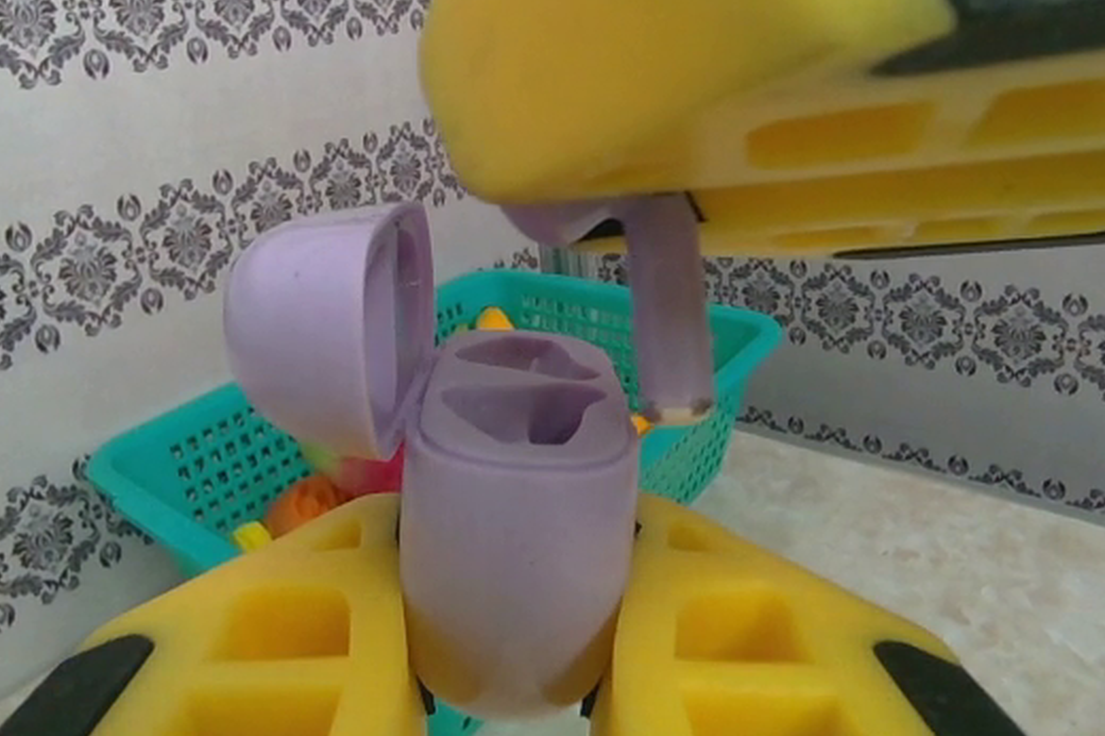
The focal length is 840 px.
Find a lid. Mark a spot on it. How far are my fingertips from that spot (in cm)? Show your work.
Where the fingertips would meet: at (511, 550), depth ≈ 9.4 cm
Lid: at (328, 292), depth ≈ 6.9 cm
Forward = object depth - fingertip depth = 6.9 - 9.4 = -2.5 cm
Right of the fingertips ≈ -1.5 cm
Down from the fingertips ≈ -3.0 cm
Total distance = sqrt(forward^2 + right^2 + down^2) = sqrt((-2.5)^2 + (-1.5)^2 + (-3.0)^2) = 4.2 cm
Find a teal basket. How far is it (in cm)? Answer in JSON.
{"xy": [200, 471], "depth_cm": 49.1}
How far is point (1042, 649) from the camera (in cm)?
39.4
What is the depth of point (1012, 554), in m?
0.457
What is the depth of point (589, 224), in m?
0.072
